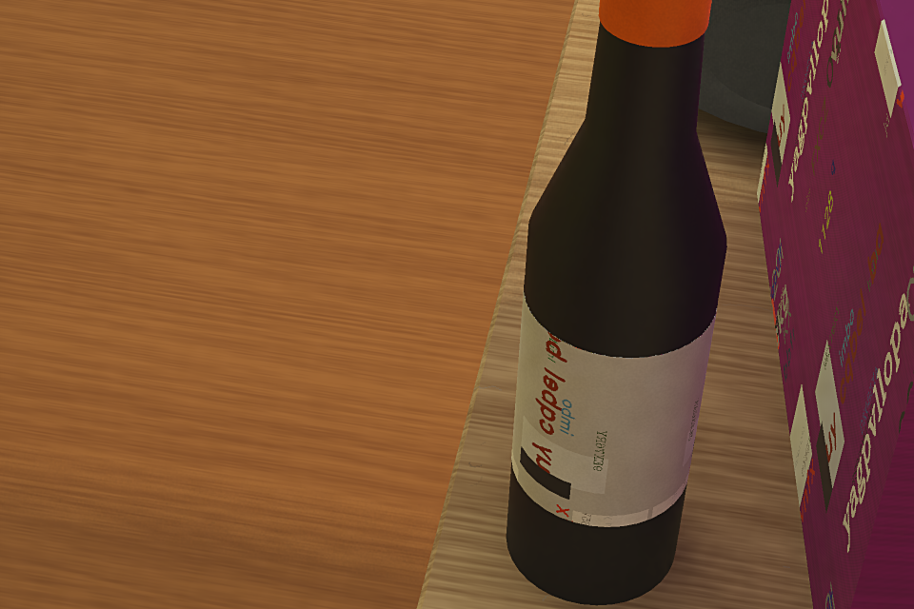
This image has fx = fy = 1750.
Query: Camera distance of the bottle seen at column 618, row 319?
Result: 510mm
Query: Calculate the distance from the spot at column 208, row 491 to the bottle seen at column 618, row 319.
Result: 1114mm
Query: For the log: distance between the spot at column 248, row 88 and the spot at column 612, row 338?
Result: 1595mm
